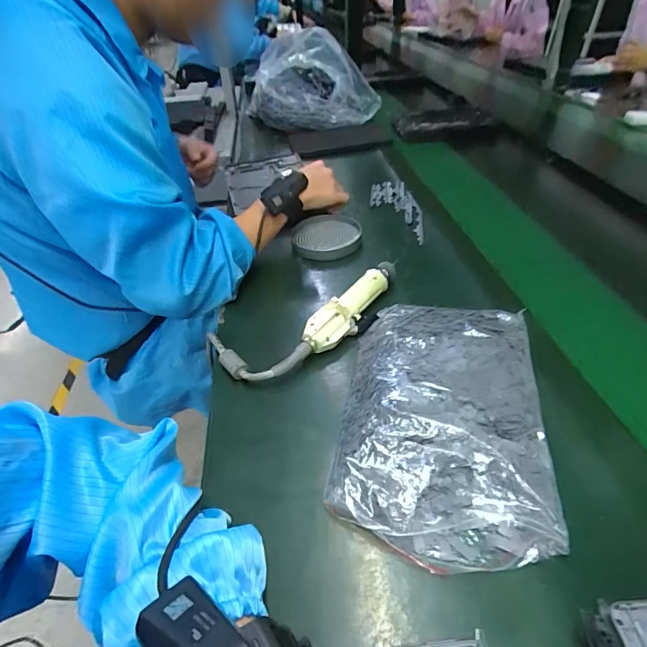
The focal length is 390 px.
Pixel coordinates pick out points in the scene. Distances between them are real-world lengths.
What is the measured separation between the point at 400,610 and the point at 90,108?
0.523 metres

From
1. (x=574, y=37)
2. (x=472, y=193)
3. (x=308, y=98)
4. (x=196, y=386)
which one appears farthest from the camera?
(x=574, y=37)

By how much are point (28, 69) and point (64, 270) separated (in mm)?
256

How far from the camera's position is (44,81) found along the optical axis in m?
0.385

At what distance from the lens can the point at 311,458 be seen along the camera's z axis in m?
0.354

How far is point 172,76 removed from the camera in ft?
6.844

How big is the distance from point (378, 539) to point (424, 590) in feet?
0.148

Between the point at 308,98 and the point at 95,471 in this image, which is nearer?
the point at 95,471

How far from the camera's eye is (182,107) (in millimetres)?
1157

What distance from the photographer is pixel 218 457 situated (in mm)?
357

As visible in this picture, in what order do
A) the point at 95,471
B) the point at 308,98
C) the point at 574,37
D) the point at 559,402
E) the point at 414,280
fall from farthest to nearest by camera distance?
the point at 574,37 → the point at 308,98 → the point at 414,280 → the point at 559,402 → the point at 95,471

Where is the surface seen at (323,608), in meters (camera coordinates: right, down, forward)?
(0.000, 0.198, 0.273)

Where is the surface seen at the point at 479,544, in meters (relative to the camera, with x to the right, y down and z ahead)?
(0.120, 0.169, 0.300)

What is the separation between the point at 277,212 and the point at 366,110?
0.715 meters

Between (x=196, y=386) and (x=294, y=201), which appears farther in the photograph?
(x=196, y=386)

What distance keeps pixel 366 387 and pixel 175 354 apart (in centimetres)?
42.3

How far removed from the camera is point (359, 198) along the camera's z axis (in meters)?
0.761

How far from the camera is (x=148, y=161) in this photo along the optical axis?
0.453m

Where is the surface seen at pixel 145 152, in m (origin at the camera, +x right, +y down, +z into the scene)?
(-0.206, -0.198, 0.454)

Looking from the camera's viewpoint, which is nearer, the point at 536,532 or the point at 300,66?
the point at 536,532

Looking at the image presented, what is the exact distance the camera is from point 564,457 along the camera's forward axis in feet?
1.113

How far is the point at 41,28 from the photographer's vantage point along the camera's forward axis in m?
0.385

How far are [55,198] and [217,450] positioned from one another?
329 mm
